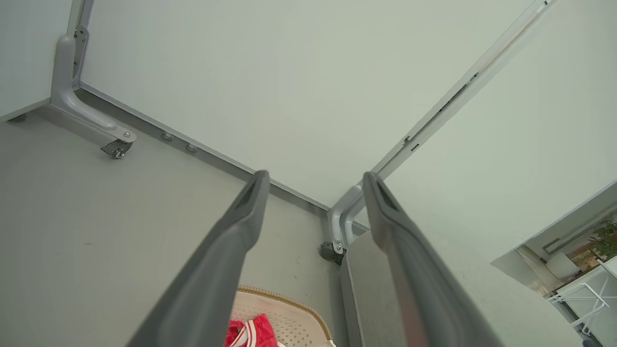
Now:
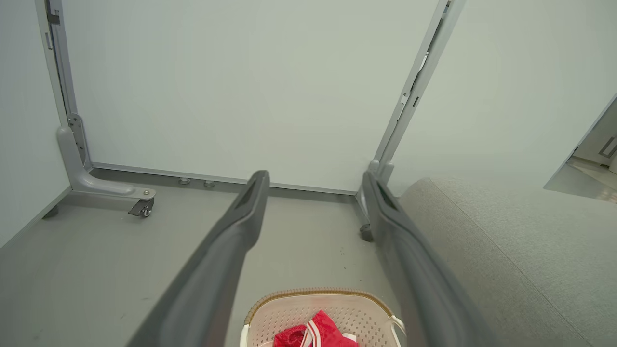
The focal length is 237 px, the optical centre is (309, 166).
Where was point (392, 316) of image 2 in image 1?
[330, 340]
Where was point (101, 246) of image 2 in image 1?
[60, 172]
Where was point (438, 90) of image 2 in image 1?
[437, 145]
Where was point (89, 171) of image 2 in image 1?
[74, 90]
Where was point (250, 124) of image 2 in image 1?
[258, 108]
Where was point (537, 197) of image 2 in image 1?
[486, 273]
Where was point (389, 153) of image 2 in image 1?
hidden
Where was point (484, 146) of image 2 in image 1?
[455, 209]
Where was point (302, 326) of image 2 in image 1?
[240, 324]
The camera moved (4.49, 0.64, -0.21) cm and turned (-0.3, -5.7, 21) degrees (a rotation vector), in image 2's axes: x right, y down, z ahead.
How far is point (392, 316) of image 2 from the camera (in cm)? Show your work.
Match in image 1: (330, 340)
Lens distortion: small
Without the rotation = (330, 340) rotated by (0.3, 5.7, -21) degrees = (416, 319)
Parallax in x = 416 − 392 = 24 px
Pixels from centre = 416 − 309 = 107 px
Depth = (focal length × move right − pixels from centre × move ahead) ÷ parallax = (237 × 4.49 − 107 × (-0.21)) ÷ 24 = (1064.13 − (-22.47)) ÷ 24 = 1086.6 ÷ 24 = 45.3 cm
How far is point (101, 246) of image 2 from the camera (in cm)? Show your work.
Match in image 1: (60, 172)
Lens distortion: too large to triangulate
Estimated depth ≈ 58.5 cm
